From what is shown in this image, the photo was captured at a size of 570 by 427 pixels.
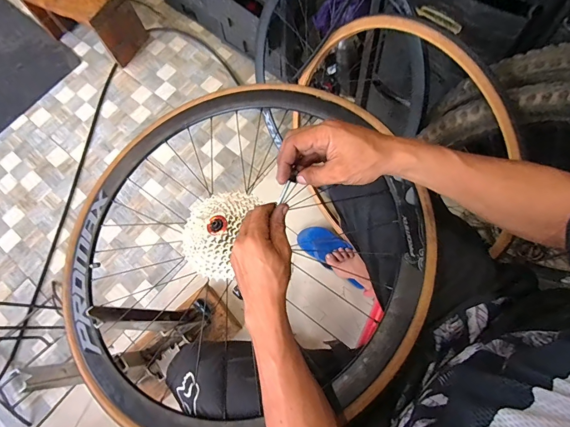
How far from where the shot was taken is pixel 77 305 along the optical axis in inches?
24.15

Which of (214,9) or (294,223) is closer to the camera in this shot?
(294,223)

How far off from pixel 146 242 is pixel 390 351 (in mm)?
960

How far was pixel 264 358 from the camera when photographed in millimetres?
420

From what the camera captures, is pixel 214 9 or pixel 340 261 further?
pixel 214 9

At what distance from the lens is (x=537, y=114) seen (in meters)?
0.61

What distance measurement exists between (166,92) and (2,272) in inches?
34.36

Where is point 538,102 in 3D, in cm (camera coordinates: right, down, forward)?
(42.7, -18.5, 59.9)

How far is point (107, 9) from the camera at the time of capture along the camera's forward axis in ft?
4.29

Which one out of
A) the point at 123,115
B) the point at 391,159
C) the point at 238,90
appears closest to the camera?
the point at 391,159

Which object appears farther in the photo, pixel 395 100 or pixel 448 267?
pixel 395 100

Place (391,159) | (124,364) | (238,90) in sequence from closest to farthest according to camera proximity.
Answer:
(391,159) → (238,90) → (124,364)

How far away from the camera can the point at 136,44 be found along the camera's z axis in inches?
56.52

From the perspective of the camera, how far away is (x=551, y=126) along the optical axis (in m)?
0.61

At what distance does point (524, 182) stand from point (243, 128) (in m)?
1.06

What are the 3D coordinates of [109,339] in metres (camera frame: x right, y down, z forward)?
(-0.561, 0.404, 1.097)

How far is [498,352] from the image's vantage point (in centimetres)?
38.5

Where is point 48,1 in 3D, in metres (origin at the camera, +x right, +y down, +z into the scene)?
(-0.886, -0.792, 1.343)

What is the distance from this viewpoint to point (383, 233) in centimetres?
56.7

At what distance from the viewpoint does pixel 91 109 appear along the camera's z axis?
1.40m

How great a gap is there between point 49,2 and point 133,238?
95.4 centimetres

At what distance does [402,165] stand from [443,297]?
0.742 ft

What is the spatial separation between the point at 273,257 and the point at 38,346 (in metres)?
1.06
